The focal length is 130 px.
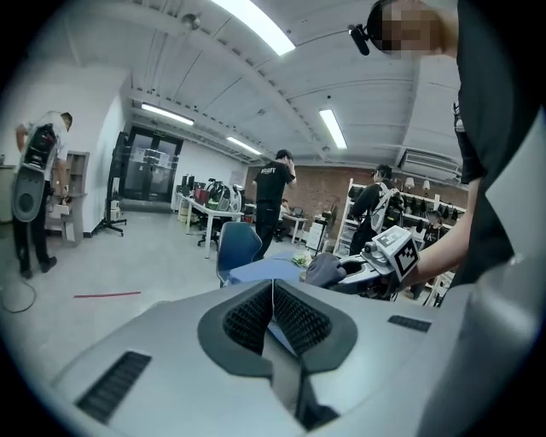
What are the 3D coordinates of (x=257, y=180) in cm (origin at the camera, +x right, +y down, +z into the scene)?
(-21.8, -52.9, 184.9)

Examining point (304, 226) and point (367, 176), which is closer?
point (367, 176)

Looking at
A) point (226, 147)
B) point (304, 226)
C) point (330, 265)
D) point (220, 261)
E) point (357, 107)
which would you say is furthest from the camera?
point (226, 147)

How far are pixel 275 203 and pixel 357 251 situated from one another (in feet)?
3.742

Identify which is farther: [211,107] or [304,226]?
[304,226]

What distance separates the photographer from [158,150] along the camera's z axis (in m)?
3.331

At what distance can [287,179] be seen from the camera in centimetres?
169.2

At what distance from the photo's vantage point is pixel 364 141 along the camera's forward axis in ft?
8.082

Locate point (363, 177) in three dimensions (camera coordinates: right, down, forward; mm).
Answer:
(2629, -1119, 3217)

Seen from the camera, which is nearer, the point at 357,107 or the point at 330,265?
the point at 330,265

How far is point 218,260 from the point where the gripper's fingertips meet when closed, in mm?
951

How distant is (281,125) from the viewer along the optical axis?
284.1cm

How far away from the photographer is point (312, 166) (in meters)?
4.185

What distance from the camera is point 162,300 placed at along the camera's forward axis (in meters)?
0.876

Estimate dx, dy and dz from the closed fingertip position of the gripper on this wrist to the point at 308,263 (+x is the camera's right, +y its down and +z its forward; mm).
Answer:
(254, 285, 776)

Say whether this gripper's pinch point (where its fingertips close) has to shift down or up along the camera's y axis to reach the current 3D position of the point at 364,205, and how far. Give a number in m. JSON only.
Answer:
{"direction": "up", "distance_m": 0.170}

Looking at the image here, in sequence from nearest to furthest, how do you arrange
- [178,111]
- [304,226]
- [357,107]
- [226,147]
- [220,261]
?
1. [220,261]
2. [357,107]
3. [178,111]
4. [304,226]
5. [226,147]

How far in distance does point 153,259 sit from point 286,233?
3.180 metres

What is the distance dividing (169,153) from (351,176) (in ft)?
20.100

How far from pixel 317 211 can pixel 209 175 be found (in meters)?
4.325

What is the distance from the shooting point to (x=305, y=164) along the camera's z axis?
425.1 centimetres

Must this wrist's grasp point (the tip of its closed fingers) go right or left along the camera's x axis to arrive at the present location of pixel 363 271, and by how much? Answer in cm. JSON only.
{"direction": "right", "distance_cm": 16.4}

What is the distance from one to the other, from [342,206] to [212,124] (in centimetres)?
435.2

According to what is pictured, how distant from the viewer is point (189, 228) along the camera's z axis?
3.004 meters

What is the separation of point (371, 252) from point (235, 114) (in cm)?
366.7

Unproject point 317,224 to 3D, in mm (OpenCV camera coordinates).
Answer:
(1290, 236, 3532)

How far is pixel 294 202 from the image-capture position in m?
4.516
